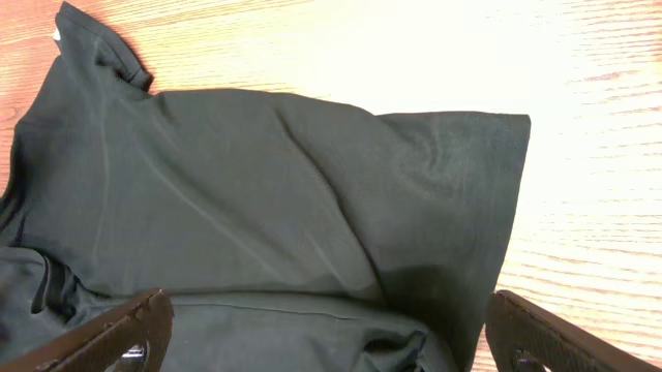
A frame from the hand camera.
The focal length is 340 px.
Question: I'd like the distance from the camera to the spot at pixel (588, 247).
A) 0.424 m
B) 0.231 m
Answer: B

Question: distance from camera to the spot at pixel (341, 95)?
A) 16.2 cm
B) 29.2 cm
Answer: B

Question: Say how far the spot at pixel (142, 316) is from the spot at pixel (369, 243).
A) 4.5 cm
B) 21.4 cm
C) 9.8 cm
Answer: B

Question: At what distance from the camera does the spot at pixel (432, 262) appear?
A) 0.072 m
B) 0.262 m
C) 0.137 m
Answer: B

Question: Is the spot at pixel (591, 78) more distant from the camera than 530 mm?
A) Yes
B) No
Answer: B

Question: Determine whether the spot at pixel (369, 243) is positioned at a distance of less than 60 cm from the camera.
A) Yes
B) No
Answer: A

